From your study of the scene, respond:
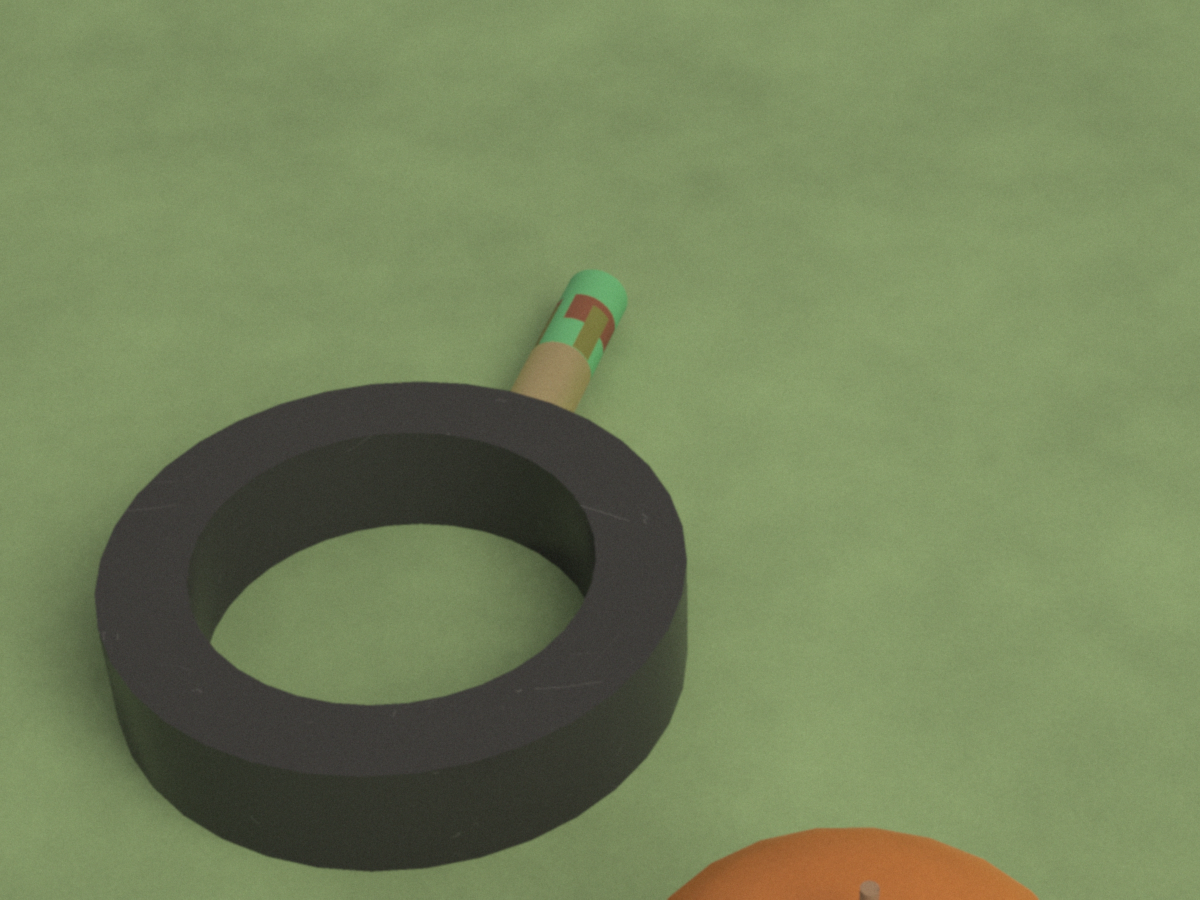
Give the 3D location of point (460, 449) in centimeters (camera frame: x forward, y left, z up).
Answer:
(46.3, 2.8, 0.0)

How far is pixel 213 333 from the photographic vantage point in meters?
0.532

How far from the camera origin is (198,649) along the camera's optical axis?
41.5cm

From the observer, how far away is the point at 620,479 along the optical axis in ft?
1.473

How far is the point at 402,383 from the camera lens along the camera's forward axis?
1.558 feet

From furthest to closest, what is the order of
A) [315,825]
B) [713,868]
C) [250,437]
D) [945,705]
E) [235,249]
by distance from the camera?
[235,249]
[250,437]
[945,705]
[315,825]
[713,868]

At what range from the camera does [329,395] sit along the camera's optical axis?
47.2 cm

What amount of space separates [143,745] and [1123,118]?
31.2 cm

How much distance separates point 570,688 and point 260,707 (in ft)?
0.177

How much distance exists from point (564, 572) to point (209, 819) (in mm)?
91

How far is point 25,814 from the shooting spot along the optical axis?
0.418 metres

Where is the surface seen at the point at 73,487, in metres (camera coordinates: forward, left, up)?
(0.490, 0.111, -0.008)

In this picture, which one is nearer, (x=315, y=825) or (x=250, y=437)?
(x=315, y=825)

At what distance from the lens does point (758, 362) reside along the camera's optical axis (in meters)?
0.517

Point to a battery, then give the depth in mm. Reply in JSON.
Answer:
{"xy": [573, 340], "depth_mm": 502}

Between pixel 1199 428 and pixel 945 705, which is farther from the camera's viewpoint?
pixel 1199 428

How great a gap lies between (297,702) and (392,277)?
0.166 metres

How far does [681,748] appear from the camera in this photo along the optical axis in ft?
1.398
